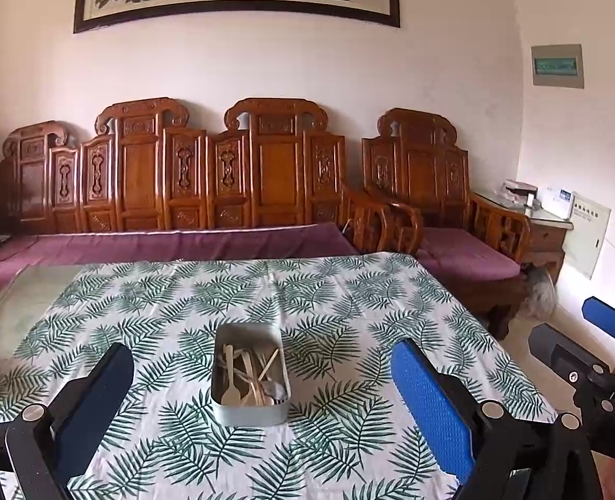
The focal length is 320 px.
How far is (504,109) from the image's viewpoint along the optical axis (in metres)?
1.741

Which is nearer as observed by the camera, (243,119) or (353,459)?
(353,459)

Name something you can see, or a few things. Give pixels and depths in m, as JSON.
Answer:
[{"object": "grey metal tin", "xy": [251, 413], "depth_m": 0.423}, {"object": "armchair", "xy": [447, 191], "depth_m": 1.750}, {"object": "carved wooden sofa", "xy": [170, 191], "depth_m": 1.479}, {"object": "leaf-print tablecloth", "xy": [212, 463], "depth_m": 0.366}]

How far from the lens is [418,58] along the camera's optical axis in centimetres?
154.6

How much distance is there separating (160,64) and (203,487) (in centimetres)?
173.2

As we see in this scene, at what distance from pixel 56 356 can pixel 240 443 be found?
429mm

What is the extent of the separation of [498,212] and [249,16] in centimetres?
163.6

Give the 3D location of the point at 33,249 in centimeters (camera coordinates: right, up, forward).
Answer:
(-132.8, 0.6, 115.5)

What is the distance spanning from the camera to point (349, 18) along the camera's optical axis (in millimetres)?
1391

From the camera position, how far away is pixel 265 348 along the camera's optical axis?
609 mm

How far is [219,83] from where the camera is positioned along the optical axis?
4.700ft

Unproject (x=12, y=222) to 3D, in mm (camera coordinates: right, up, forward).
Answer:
(-1705, 175, 1288)

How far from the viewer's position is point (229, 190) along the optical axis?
153.8 cm

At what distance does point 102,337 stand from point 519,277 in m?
1.638

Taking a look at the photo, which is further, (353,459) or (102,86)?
(102,86)

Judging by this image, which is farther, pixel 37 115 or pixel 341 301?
pixel 37 115

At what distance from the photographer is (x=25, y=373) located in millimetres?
417

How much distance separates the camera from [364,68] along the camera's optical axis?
1.528m
